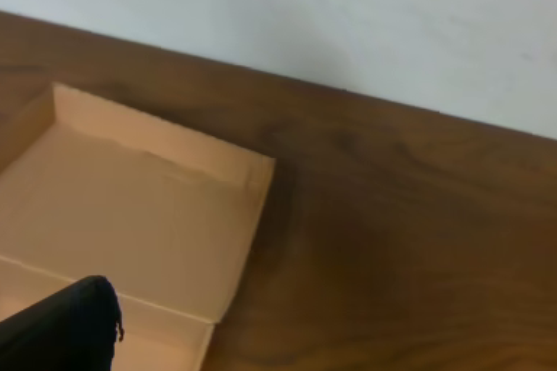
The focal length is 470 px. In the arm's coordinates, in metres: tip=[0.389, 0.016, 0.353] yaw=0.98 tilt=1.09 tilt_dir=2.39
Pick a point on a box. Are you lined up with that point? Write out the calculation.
Box: pixel (100, 192)
Going straight down, the gripper lands: below the image
Error right in the image ≈ -0.121 m
Error up in the image ≈ 0.161 m
Image right, in the arm's axes = (cos(yaw), sin(yaw)) = (cos(0.98), sin(0.98)) = (0.557, 0.830)
Image up, in the arm's axes = (-sin(yaw), cos(yaw)) = (-0.830, 0.557)
Move = error right · image right + error up · image up = -0.121 · (0.557, 0.830) + 0.161 · (-0.830, 0.557) = (-0.201, -0.011) m
New position = tip + move = (0.389, 0.016) + (-0.201, -0.011) = (0.188, 0.005) m
Length of the move = √((-0.201)² + (-0.011)²) = 0.201 m
Lined up (within 0.02 m)? 0.201 ≥ 0.02, so no
